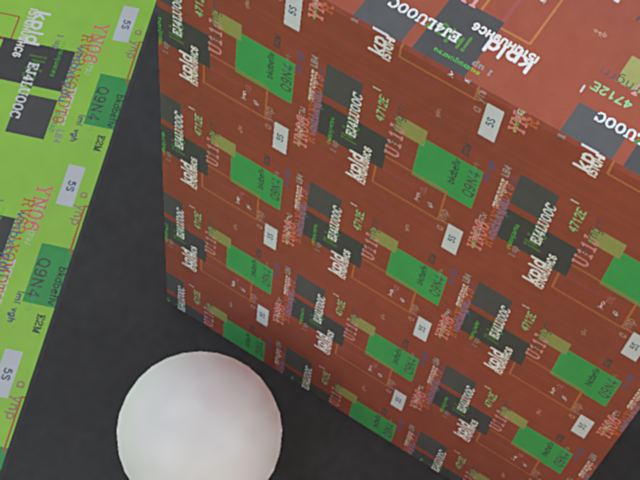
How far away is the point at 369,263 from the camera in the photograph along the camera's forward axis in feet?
1.375

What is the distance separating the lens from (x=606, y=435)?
0.415 meters

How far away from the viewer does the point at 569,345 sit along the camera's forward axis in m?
0.388

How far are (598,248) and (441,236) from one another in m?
0.052

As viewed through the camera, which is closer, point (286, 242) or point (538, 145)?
point (538, 145)

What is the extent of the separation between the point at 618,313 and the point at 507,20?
84 millimetres

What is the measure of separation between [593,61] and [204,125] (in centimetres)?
12.9

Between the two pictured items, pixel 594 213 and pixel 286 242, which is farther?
pixel 286 242

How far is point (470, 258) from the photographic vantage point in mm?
384

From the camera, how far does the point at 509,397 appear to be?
43.2cm

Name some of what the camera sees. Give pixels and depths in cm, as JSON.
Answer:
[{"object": "ball", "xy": [199, 422], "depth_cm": 45.1}]

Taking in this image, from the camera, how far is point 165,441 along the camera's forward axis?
1.482ft

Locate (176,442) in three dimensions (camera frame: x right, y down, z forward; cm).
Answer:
(-4.7, 6.6, 45.1)

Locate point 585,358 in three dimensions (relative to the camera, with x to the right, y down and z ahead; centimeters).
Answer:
(7.5, 3.3, 38.9)

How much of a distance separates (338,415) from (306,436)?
1.5 centimetres

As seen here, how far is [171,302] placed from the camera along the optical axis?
53.2 centimetres

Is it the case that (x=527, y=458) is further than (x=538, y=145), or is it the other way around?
(x=527, y=458)

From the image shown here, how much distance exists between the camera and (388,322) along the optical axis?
441 millimetres
